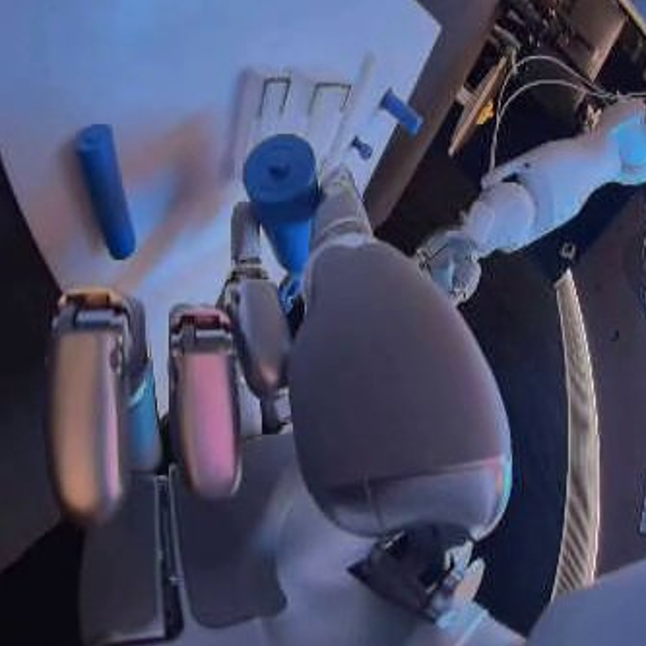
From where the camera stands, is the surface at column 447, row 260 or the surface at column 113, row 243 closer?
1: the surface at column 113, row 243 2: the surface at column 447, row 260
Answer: 1: the surface at column 113, row 243
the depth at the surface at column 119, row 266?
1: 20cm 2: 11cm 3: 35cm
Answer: 2: 11cm
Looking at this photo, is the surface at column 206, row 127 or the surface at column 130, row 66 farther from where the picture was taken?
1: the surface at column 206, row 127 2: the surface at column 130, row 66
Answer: 1: the surface at column 206, row 127
